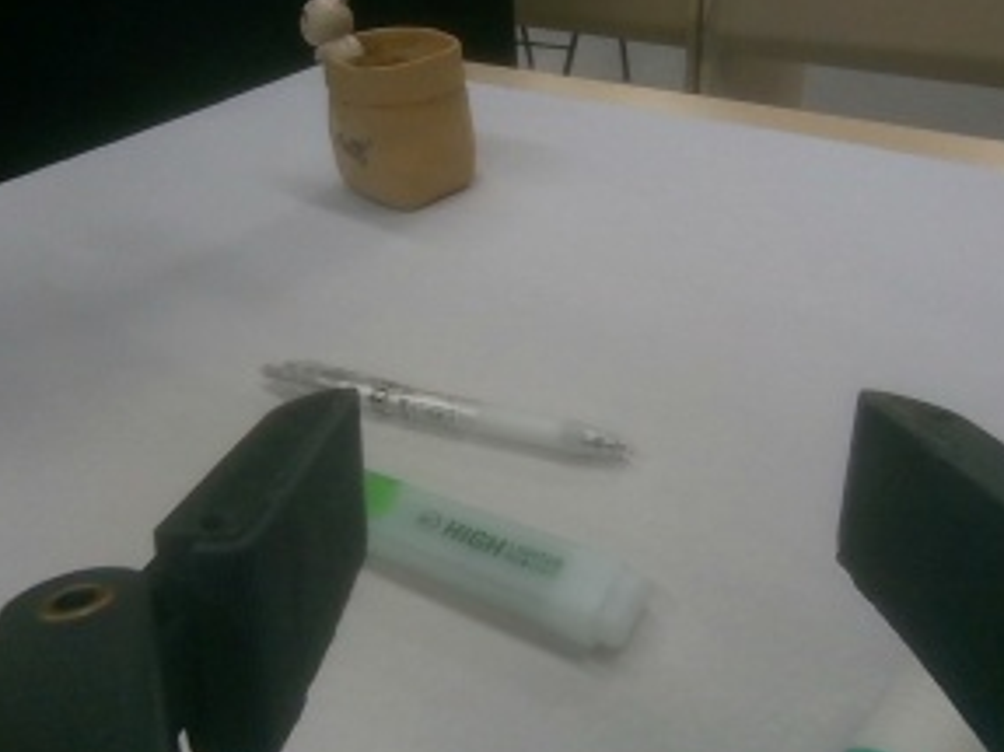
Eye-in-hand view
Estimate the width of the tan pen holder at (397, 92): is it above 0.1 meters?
No
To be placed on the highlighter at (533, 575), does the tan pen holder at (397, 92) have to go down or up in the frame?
Down
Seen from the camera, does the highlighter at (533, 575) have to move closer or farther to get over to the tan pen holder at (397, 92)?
Farther
